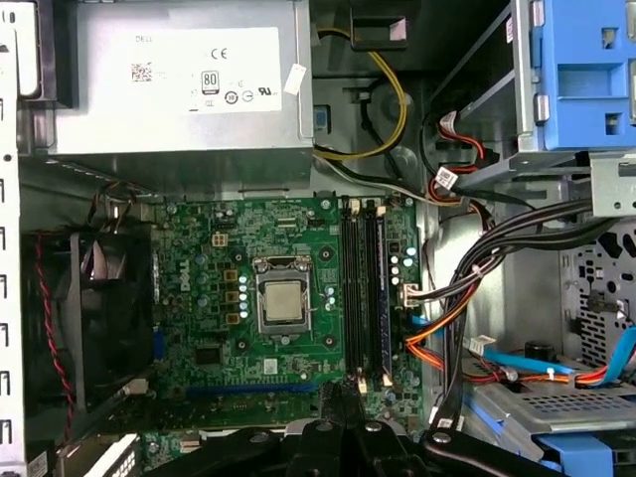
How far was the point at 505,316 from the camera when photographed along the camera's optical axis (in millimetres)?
362

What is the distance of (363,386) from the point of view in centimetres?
32.1

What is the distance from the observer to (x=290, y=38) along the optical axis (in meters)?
0.197

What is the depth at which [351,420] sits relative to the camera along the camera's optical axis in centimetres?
11.8

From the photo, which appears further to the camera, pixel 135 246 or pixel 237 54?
pixel 135 246

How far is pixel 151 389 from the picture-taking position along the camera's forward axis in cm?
32.4

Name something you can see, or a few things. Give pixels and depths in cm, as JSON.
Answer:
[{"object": "cpu", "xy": [283, 302], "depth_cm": 32.9}, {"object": "silver power supply", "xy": [178, 79], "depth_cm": 19.5}, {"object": "fan", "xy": [99, 317], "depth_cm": 21.9}]

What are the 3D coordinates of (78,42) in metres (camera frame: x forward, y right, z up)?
(0.193, -0.120, 0.100)

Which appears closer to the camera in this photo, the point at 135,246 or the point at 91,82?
the point at 91,82

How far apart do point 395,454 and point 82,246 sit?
179 millimetres

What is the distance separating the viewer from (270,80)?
19.7 cm

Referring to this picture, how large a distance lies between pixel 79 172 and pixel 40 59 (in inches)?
2.56

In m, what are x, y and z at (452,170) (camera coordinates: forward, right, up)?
(0.284, 0.097, 0.053)

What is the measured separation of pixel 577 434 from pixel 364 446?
0.599 feet

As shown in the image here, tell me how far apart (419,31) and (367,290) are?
7.71 inches

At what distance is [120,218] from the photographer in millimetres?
284

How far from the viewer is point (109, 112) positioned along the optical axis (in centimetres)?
19.3

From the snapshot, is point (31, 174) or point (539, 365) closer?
point (31, 174)
